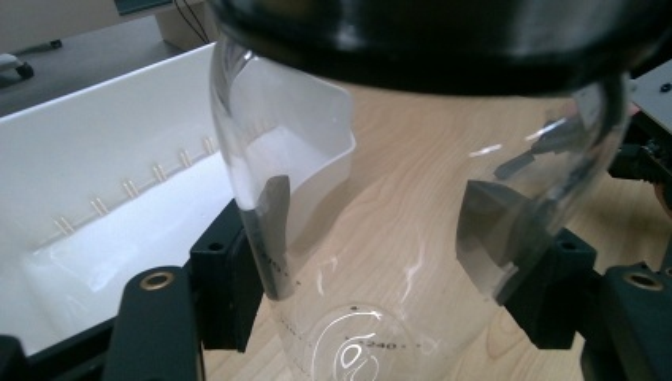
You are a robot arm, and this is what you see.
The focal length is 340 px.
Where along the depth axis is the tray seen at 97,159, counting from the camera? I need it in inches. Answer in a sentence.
Seen from the camera, the tray seen at 97,159 lies at a depth of 9.8 in.

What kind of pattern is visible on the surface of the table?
A light wood grain

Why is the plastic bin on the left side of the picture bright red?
The plastic bin on the left is white, not red.

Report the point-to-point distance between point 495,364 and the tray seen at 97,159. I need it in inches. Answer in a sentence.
The distance of point 495,364 from the tray seen at 97,159 is about 11.7 in.

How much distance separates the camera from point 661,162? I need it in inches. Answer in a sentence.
By my estimate, point 661,162 is 8.6 in from the camera.

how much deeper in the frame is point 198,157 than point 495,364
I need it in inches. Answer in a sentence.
The camera's distance to point 198,157 is greater than its distance to point 495,364 by 4.5 in.

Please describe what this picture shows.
A black robotic gripper holds a clear container with printed markings above a wooden table, with a white plastic bin to the left.

